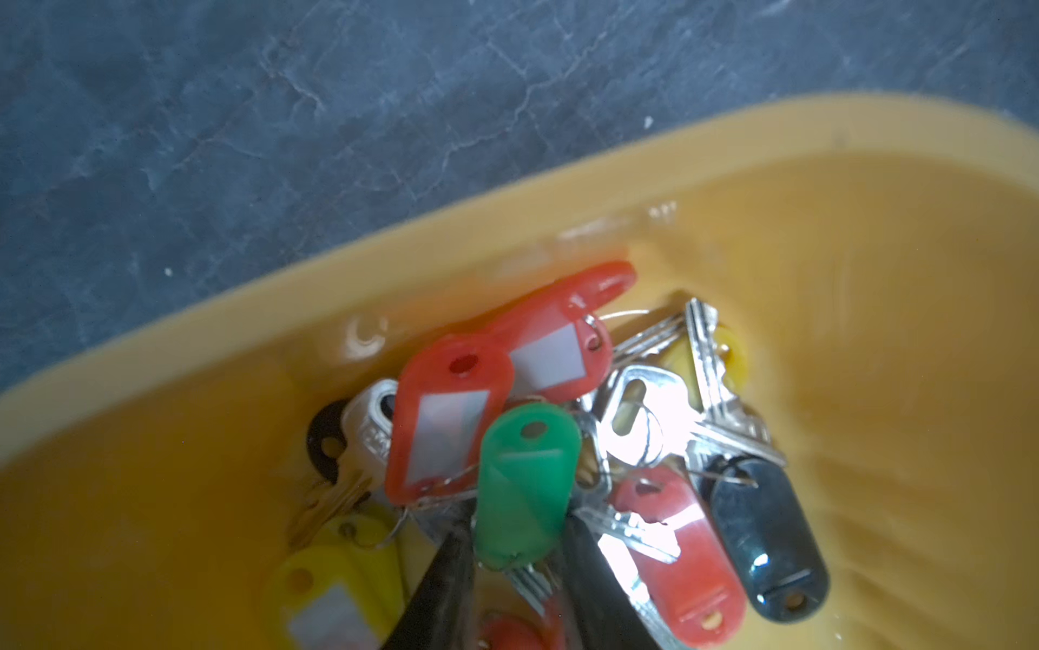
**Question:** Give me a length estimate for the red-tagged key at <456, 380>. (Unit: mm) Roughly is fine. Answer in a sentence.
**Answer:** The maximum extent of the red-tagged key at <456, 380> is roughly 41 mm.

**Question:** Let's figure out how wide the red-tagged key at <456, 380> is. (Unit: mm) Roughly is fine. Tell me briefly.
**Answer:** The width of the red-tagged key at <456, 380> is 21 mm.

